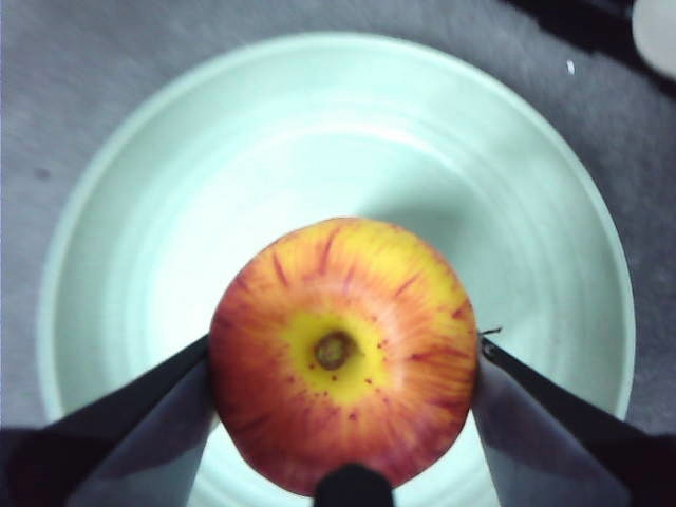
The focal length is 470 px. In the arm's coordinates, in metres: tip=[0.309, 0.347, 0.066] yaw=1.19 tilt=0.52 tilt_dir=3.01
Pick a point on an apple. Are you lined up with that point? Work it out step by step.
Apple: at (343, 354)
Where the gripper would land: (345, 343)
Offset right in the image ≈ 0.003 m
Offset up in the image ≈ -0.001 m
Image right, in the arm's axes = (cos(yaw), sin(yaw)) = (cos(1.19), sin(1.19)) = (0.372, 0.928)
Image up, in the arm's axes = (-sin(yaw), cos(yaw)) = (-0.928, 0.372)
Move = offset right × image right + offset up × image up = 0.003 × (0.372, 0.928) + (-0.001) × (-0.928, 0.372) = (0.002, 0.002) m
Goal = tip + move = (0.309, 0.347) + (0.002, 0.002) = (0.311, 0.349) m
Length of the move = √(0.002² + 0.002²) = 0.003 m
Lined up (within 0.02 m)? 0.003 < 0.02, so yes
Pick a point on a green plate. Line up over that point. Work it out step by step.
Green plate: at (317, 137)
Where the gripper would land: (345, 343)
Offset right in the image ≈ -0.017 m
Offset up in the image ≈ 0.076 m
Image right, in the arm's axes = (cos(yaw), sin(yaw)) = (cos(1.19), sin(1.19)) = (0.372, 0.928)
Image up, in the arm's axes = (-sin(yaw), cos(yaw)) = (-0.928, 0.372)
Move = offset right × image right + offset up × image up = -0.017 × (0.372, 0.928) + 0.076 × (-0.928, 0.372) = (-0.077, 0.012) m
Goal = tip + move = (0.309, 0.347) + (-0.077, 0.012) = (0.232, 0.359) m
Length of the move = √((-0.077)² + 0.012²) = 0.078 m
Lined up to begin with (within 0.02 m)? 0.078 ≥ 0.02, so no
